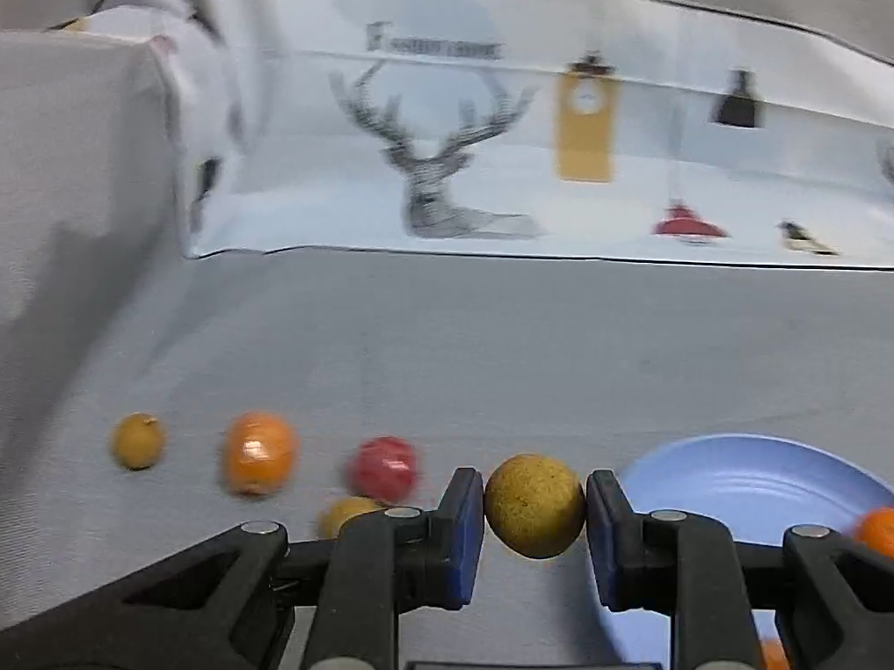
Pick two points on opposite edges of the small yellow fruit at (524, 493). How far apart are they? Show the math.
Real size ≈ 2.4 cm
Edge pixels: (498, 467), (572, 541)
Size in the image = √((572 − 498)² + (541 − 467)²) = 105 px
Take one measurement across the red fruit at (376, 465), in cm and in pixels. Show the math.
Real size ≈ 3.2 cm
Edge pixels: (352, 459), (416, 476)
Size in the image = √((416 − 352)² + (476 − 459)²) = 66 px
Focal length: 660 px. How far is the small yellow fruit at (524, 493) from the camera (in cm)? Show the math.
Distance = focal length × real size / size in the image = 660 × 2.4 / 105 = 15.1 cm
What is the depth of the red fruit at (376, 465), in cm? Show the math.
Distance = focal length × real size / size in the image = 660 × 3.2 / 66 = 32.0 cm
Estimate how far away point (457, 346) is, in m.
0.425
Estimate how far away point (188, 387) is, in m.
0.340
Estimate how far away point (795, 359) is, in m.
0.479
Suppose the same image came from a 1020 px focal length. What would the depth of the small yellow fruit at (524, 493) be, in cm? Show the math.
Distance = focal length × real size / size in the image = 1020 × 2.4 / 105 = 23.3 cm
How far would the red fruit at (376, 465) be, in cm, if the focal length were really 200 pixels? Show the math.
Distance = focal length × real size / size in the image = 200 × 3.2 / 66 = 9.7 cm
